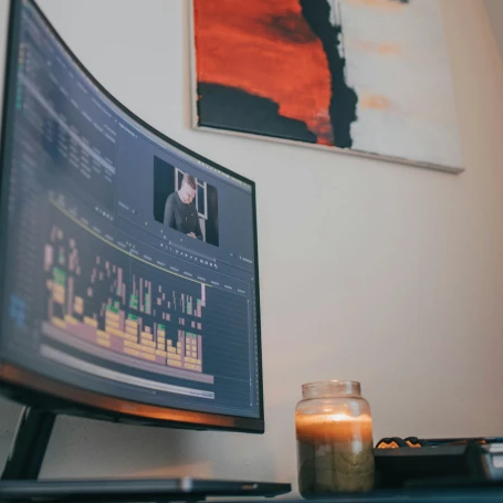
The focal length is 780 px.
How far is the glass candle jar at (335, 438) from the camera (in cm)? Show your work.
Opposite edges: (331, 380), (337, 495)
True size ≈ 15.1 cm
Size in pixels = √((337 - 331)² + (495 - 380)²) = 115 px
Distance from the camera = focal length × true size / size in pixels = 780 × 15.1 / 115 = 102.4 cm
